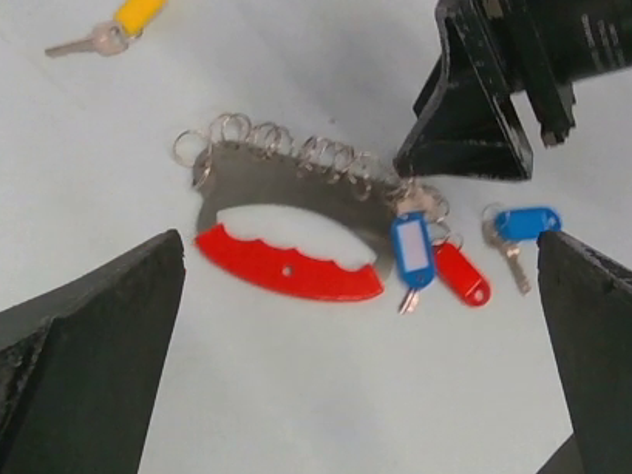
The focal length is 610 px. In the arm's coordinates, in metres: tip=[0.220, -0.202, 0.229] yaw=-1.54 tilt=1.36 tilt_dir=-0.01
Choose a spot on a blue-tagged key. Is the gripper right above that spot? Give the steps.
Blue-tagged key: pixel (519, 224)
Going straight down, the gripper lands at: (296, 378)
Offset right in the image ≈ 0.142 m
Offset up in the image ≈ 0.100 m
Image right, in the arm's axes = (cos(yaw), sin(yaw)) = (cos(-1.54), sin(-1.54)) = (0.031, -1.000)
Image up, in the arm's axes = (-sin(yaw), cos(yaw)) = (1.000, 0.031)
Move = offset right · image right + offset up · image up = 0.142 · (0.031, -1.000) + 0.100 · (1.000, 0.031) = (0.104, -0.139) m
New position = tip + move = (0.220, -0.202) + (0.104, -0.139) = (0.324, -0.341) m
Length of the move = √(0.104² + (-0.139)²) = 0.174 m
Lined up (within 0.02 m)? 0.174 ≥ 0.02, so no
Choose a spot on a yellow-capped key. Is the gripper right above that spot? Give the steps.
Yellow-capped key: pixel (146, 3)
Going straight down, the gripper lands at: (296, 378)
Offset right in the image ≈ -0.117 m
Offset up in the image ≈ 0.240 m
Image right, in the arm's axes = (cos(yaw), sin(yaw)) = (cos(-1.54), sin(-1.54)) = (0.031, -1.000)
Image up, in the arm's axes = (-sin(yaw), cos(yaw)) = (1.000, 0.031)
Move = offset right · image right + offset up · image up = -0.117 · (0.031, -1.000) + 0.240 · (1.000, 0.031) = (0.236, 0.124) m
New position = tip + move = (0.220, -0.202) + (0.236, 0.124) = (0.456, -0.078) m
Length of the move = √(0.236² + 0.124²) = 0.267 m
Lined up (within 0.02 m)? 0.267 ≥ 0.02, so no
